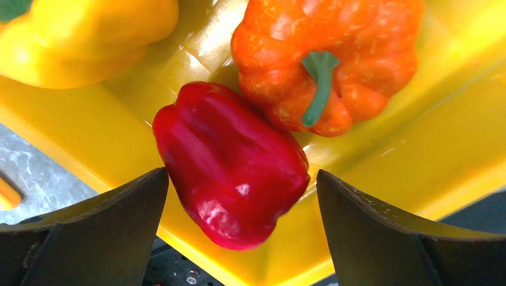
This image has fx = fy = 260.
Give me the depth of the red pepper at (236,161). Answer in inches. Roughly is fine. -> 5in
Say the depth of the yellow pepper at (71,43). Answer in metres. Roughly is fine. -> 0.09m
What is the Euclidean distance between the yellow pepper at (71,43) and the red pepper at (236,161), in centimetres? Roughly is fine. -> 8cm
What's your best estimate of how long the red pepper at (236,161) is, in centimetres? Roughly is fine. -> 8cm
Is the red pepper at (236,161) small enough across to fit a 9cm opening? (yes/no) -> Yes
